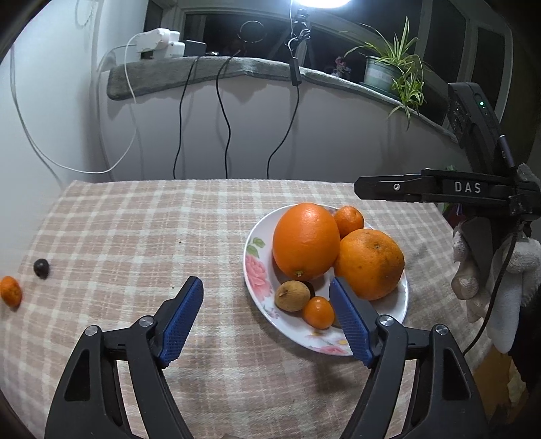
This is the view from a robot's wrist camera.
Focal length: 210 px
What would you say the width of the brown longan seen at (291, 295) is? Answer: I'd put it at 2.7 centimeters.
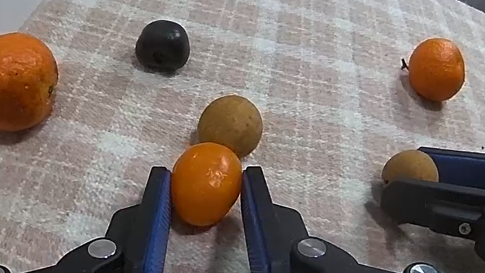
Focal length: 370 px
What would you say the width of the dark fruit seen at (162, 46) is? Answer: I'd put it at 2.5 centimeters.
